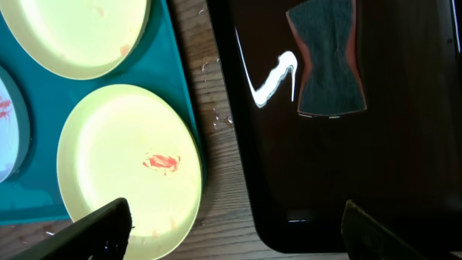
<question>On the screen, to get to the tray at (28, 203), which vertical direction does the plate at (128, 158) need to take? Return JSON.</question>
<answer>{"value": "down"}</answer>
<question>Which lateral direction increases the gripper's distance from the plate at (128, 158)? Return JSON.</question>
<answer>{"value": "right"}</answer>
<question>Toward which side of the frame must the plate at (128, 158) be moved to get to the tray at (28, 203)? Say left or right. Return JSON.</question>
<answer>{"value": "left"}</answer>
